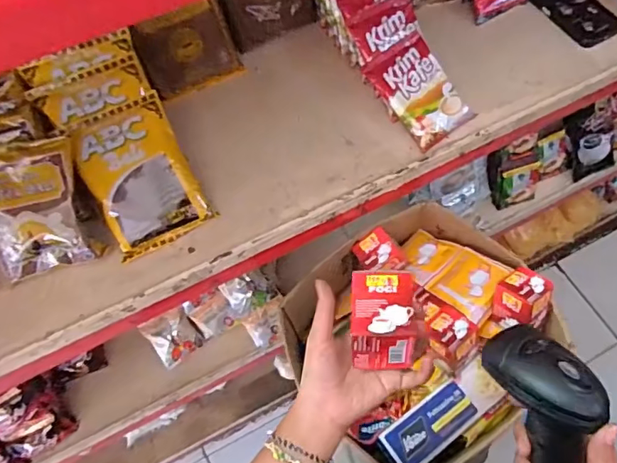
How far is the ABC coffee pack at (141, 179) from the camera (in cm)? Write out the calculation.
Edge pixels: (107, 114), (169, 244)
Physical span: about 18.3 cm
Span in the image = sqrt((169 - 107)^2 + (244 - 114)^2) = 144 px
Focal length: about 490 px
Depth = focal length * physical span / span in the image = 490 * 18.3 / 144 = 62.3 cm
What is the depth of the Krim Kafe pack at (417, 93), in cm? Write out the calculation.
Edge pixels: (389, 53), (445, 137)
Physical span: about 14.6 cm
Span in the image = sqrt((445 - 389)^2 + (137 - 53)^2) = 101 px
Depth = focal length * physical span / span in the image = 490 * 14.6 / 101 = 70.8 cm
